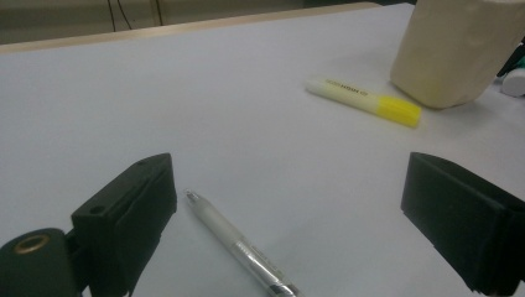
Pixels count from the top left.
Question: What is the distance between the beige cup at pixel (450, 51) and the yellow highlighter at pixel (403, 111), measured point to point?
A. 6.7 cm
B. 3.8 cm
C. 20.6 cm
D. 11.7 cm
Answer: A. 6.7 cm

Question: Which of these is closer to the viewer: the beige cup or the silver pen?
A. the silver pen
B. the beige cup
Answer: A. the silver pen

